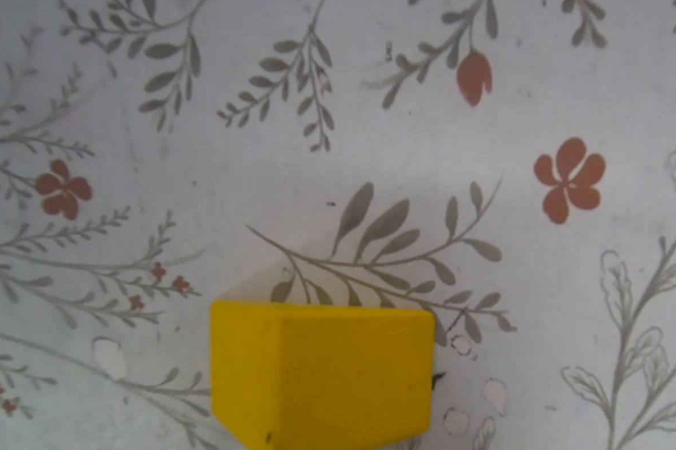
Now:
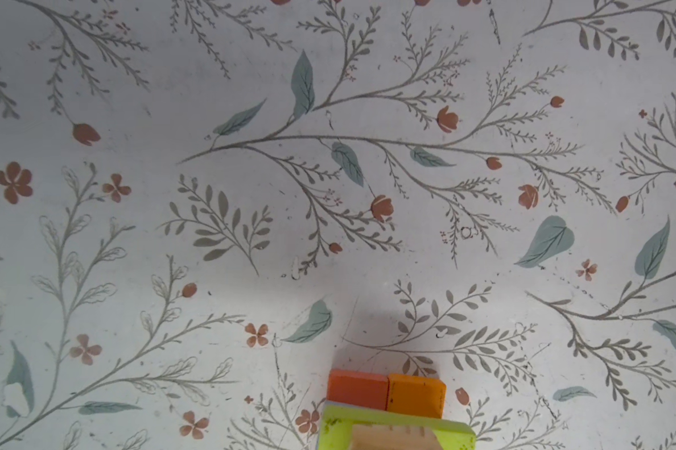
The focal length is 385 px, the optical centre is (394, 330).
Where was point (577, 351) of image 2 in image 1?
out of view
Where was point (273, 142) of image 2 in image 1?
out of view
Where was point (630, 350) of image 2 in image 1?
out of view
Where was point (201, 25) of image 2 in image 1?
out of view
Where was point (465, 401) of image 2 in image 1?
out of view
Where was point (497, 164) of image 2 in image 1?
out of view
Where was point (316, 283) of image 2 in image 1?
out of view
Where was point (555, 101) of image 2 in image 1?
out of view
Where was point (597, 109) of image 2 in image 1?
out of view
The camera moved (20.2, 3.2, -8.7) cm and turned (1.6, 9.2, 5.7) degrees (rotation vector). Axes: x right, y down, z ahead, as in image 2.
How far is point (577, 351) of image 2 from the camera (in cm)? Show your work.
Same point in image 1: out of view, so can't triangulate
Estimated depth ≈ 21.2 cm
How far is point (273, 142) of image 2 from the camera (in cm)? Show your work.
Same point in image 1: out of view, so can't triangulate
Estimated depth ≈ 19.0 cm
